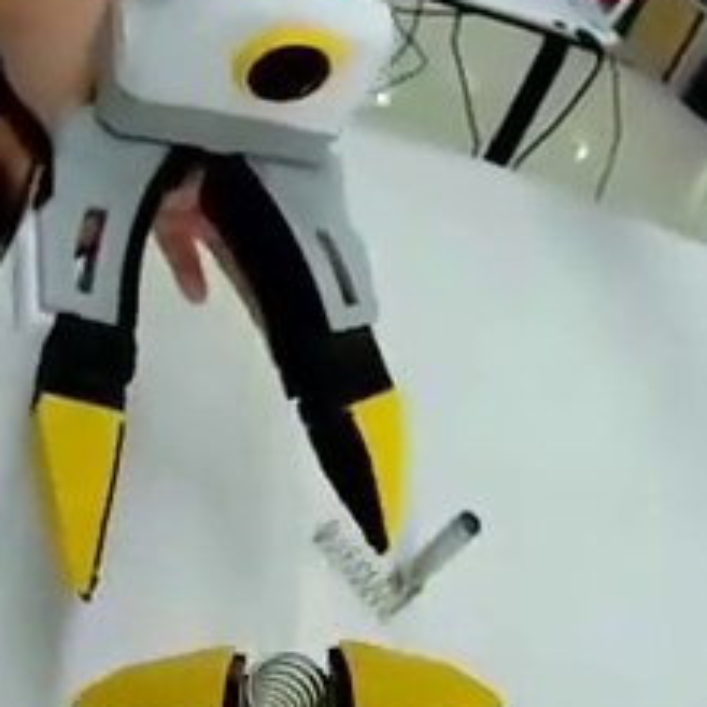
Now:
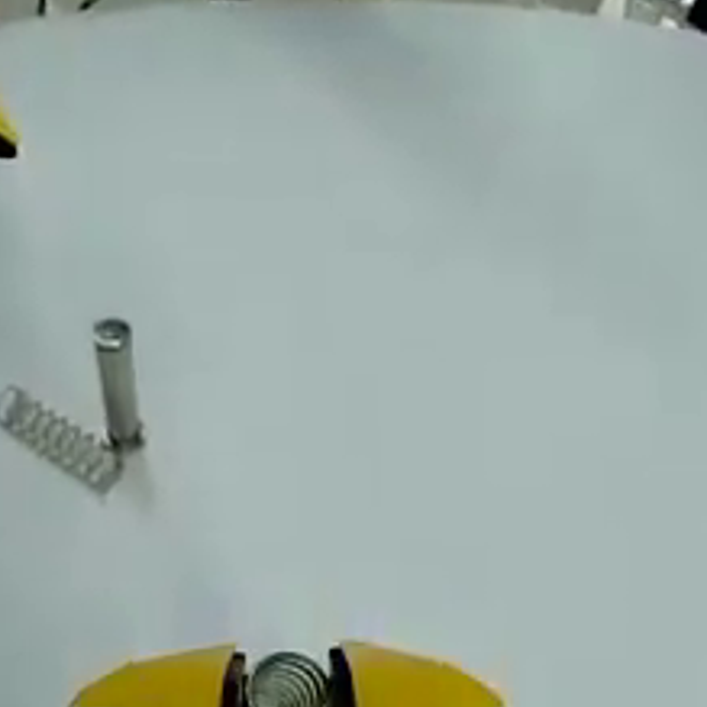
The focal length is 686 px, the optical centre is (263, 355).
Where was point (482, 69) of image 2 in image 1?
[706, 324]
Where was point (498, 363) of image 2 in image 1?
[666, 604]
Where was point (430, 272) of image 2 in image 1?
[639, 513]
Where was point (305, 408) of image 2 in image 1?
[538, 600]
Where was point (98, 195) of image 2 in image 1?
[411, 347]
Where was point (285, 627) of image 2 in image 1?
out of view
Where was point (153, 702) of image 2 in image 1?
on the gripper
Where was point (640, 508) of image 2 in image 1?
out of view
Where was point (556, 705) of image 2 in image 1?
out of view
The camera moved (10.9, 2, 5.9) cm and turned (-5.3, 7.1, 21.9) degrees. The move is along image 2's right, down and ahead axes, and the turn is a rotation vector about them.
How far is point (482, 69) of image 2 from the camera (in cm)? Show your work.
Same point in image 1: (706, 324)
Lens distortion: too large to triangulate
Depth by eye ≈ 49.6 cm
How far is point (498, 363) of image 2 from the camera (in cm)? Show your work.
Same point in image 1: (666, 604)
Lens distortion: too large to triangulate
Depth by eye ≈ 28.8 cm
